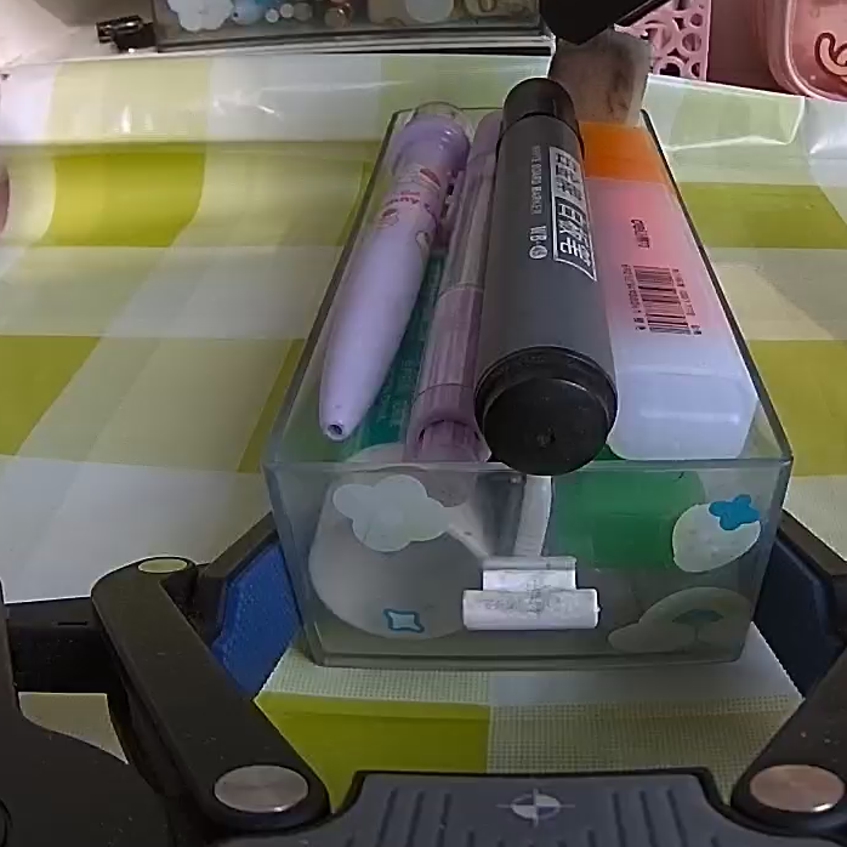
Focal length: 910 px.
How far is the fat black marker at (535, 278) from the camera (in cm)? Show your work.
True span ≈ 1.6 cm
Endpoints: (482, 278), (597, 278)
Apparent span = 597 - 482 = 115 px
Distance from the camera = focal length * true span / apparent span = 910 * 1.6 / 115 = 12.7 cm
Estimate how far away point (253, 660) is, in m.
0.109
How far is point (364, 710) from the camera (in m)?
0.129
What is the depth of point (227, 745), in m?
0.064
